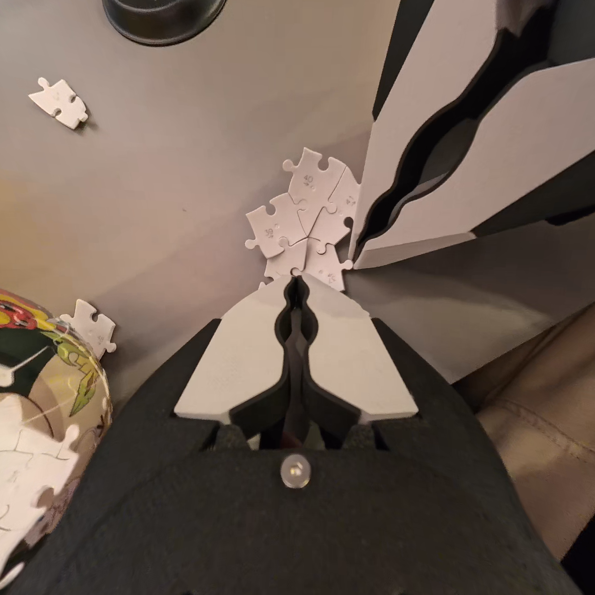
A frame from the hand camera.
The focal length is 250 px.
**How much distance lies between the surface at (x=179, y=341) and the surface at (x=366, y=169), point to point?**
13.5 centimetres

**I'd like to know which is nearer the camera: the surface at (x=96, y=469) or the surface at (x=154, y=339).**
the surface at (x=96, y=469)

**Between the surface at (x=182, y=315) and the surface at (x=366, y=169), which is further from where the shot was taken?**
the surface at (x=182, y=315)

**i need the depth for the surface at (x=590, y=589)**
10.8 centimetres

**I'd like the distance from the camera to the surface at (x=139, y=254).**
15.6 centimetres

